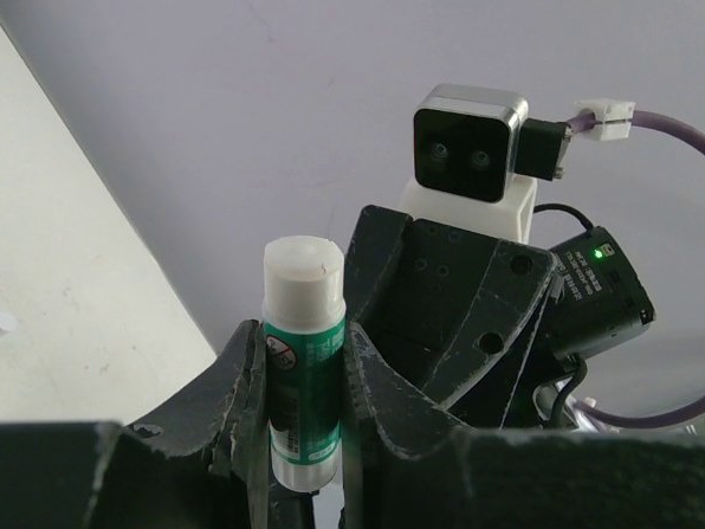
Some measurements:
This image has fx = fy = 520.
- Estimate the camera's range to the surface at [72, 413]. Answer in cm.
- Around 47.9cm.
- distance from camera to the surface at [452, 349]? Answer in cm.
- Its depth is about 18.6cm.
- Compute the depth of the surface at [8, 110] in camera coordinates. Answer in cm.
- That's 56.7cm.
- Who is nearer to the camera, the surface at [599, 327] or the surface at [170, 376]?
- The nearer one is the surface at [599, 327].
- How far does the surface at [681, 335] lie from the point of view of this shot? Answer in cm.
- I'd estimate 72.3cm.
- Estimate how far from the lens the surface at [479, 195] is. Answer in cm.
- Estimated at 22.7cm.
